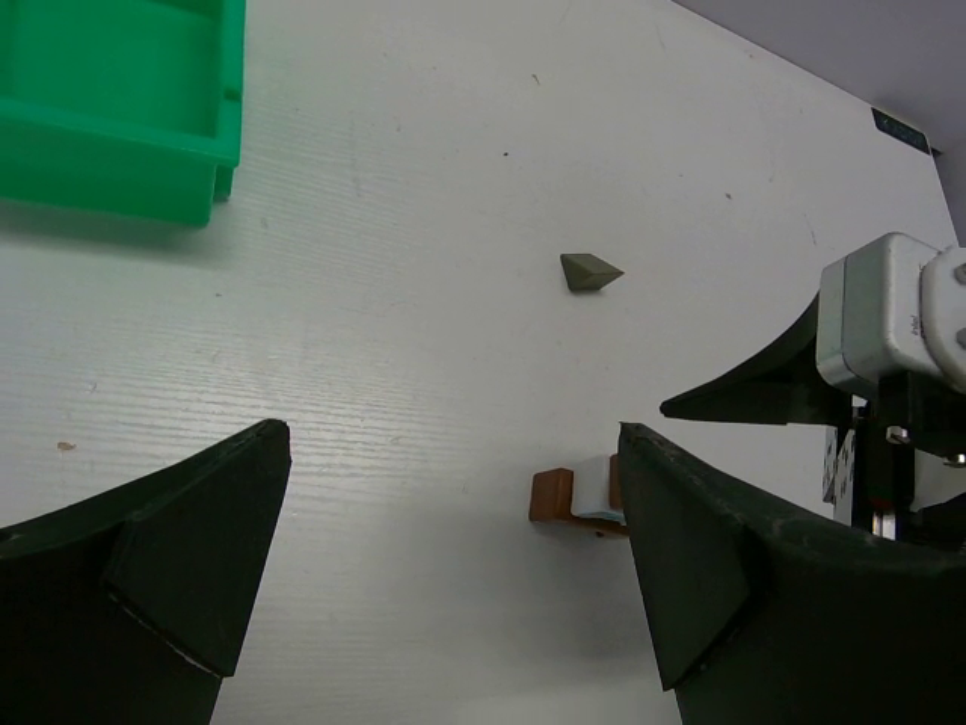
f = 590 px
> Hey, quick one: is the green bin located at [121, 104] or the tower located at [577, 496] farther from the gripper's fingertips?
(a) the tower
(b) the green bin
b
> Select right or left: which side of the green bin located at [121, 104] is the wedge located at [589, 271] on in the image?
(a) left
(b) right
b
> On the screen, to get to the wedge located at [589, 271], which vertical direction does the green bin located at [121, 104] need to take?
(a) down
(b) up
a
